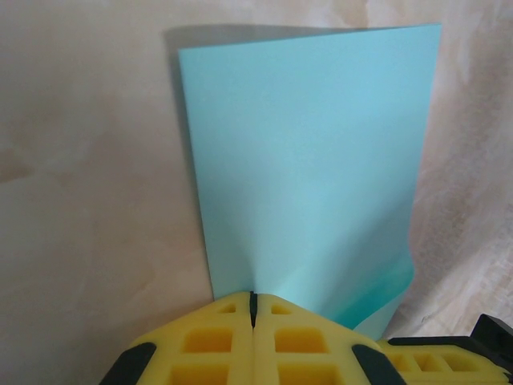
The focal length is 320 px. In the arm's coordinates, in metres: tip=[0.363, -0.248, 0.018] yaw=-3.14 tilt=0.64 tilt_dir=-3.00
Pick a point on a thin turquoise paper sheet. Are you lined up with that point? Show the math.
Thin turquoise paper sheet: pixel (307, 126)
Where the gripper would land if lowered vertically: (248, 305)
Offset right in the picture: about 0.018 m
Offset up in the picture: about 0.052 m
Picture right, in the arm's axes = (cos(yaw), sin(yaw)) = (cos(-3.14), sin(-3.14)) = (-1.000, -0.002)
Picture up, in the arm's axes = (-sin(yaw), cos(yaw)) = (0.002, -1.000)
Move = offset right * picture right + offset up * picture up = 0.018 * (-1.000, -0.002) + 0.052 * (0.002, -1.000) = (-0.018, -0.052) m
Goal = tip + move = (0.363, -0.248) + (-0.018, -0.052) = (0.345, -0.300) m
Distance to move = sqrt((-0.018)^2 + (-0.052)^2) = 0.055 m
Lined up (within 0.02 m)? 0.055 >= 0.02, so no
